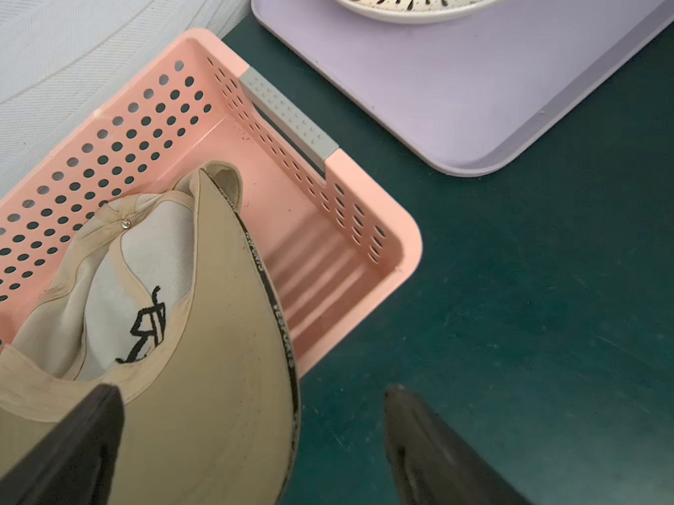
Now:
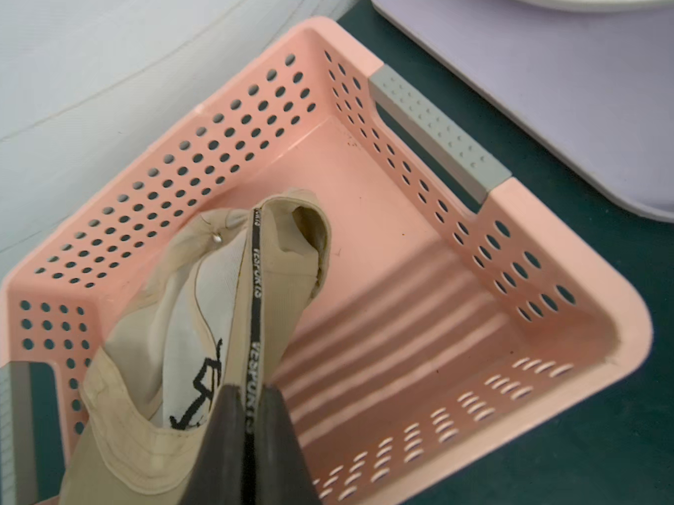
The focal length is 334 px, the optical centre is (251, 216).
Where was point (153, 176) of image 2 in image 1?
[59, 179]
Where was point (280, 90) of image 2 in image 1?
[175, 93]
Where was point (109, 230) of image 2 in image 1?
[17, 238]
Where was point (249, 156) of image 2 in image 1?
[155, 155]
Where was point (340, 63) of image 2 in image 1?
[219, 67]
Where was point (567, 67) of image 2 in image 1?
[399, 66]
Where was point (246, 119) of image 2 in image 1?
[146, 120]
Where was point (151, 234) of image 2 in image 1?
[64, 239]
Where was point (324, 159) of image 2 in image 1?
[223, 153]
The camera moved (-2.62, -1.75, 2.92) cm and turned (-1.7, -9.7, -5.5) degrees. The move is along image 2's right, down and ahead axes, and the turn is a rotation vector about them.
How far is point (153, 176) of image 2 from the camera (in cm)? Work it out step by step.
Match in image 1: (59, 179)
Lens distortion: small
Without the rotation = (59, 179) rotated by (1.7, 9.7, 5.5) degrees = (132, 158)
Disparity in x = 132 - 153 = -21 px
Pixels from centre = 132 - 251 = -119 px
Depth = (focal length × move right - pixels from centre × move ahead) / disparity = (334 × (-2.62) - (-119) × 2.92) / (-21) = (-875.08 - (-347.48)) / (-21) = -527.6 / (-21) = 25.1 cm
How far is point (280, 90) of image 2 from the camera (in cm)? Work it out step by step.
Match in image 1: (175, 93)
Lens distortion: small, but non-square pixels can throw off triangulation
Depth ≈ 23.6 cm
